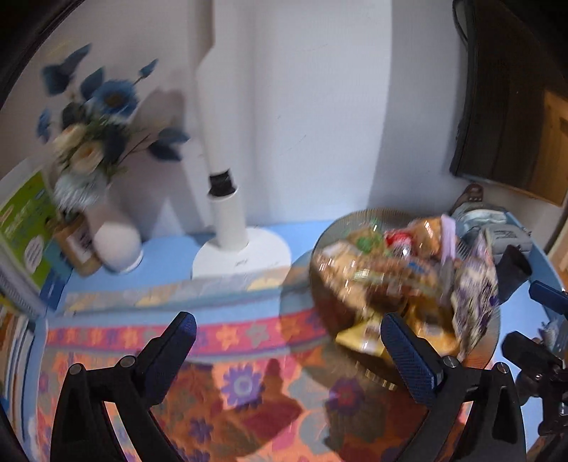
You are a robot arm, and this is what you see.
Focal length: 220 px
A straight line from the flowered cloth at (227, 387) to point (140, 229) would be 370 millimeters long.
A straight line from point (167, 224) to point (411, 283) would be 436 millimeters long.
A straight line from point (430, 247) to point (165, 151) would be 412 millimeters long.
A straight line from point (216, 101) to point (282, 186) would be 190 millimeters long.
By my estimate, the flowered cloth at (227, 387) is 207 millimeters from the camera.
The distance from the camera to point (216, 101) is 248 millimeters.
